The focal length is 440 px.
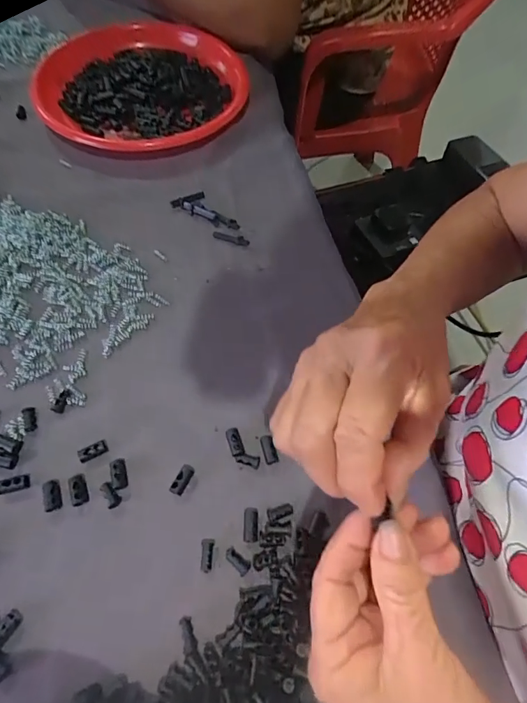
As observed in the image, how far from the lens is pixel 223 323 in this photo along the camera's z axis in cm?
35.9

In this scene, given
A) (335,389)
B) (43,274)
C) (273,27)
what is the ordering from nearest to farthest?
(335,389), (43,274), (273,27)

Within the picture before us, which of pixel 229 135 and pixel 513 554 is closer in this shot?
pixel 513 554

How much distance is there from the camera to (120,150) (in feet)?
1.411

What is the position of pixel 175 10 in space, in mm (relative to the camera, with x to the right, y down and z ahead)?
(-107, -413, 534)

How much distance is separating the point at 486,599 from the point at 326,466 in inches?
6.03

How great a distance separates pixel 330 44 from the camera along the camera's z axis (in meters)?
0.573

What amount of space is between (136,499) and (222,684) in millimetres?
117

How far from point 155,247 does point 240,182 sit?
0.112 m

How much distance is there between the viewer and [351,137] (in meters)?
0.757

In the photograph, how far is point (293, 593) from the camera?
0.265m

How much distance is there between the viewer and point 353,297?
1.255ft

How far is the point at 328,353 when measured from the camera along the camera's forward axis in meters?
0.197

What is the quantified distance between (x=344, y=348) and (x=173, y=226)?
274 millimetres

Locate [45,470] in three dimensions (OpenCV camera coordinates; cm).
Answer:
(-14.7, 8.0, 29.7)

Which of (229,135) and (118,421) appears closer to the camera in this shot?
(118,421)

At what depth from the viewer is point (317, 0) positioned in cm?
56.1

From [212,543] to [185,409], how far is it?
93 mm

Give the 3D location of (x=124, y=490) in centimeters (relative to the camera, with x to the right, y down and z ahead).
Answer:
(-9.3, 9.3, 29.4)

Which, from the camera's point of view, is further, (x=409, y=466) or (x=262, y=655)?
(x=262, y=655)

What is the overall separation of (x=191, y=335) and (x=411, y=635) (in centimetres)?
24.6

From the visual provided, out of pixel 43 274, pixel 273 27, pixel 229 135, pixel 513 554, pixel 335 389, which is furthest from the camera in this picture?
pixel 273 27

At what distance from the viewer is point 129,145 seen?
42.7 centimetres
